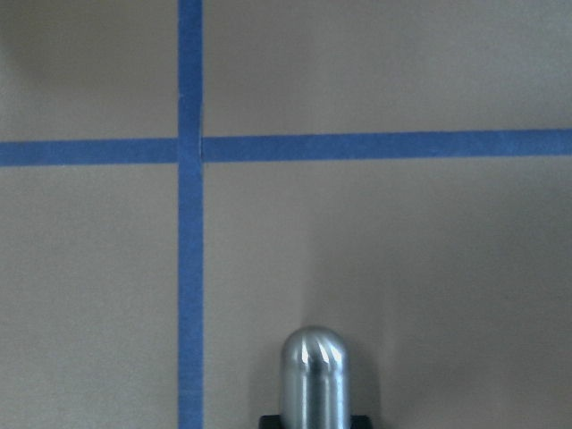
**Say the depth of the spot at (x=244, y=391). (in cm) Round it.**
16 cm, roughly.

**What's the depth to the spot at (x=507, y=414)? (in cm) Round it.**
It's 15 cm away.

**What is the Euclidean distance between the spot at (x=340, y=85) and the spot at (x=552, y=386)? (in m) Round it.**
Somewhere around 0.14 m.

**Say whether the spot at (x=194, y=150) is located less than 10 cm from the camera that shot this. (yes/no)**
no

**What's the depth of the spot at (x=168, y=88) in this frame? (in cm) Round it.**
Looks like 16 cm.

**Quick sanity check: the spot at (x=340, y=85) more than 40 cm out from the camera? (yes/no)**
no

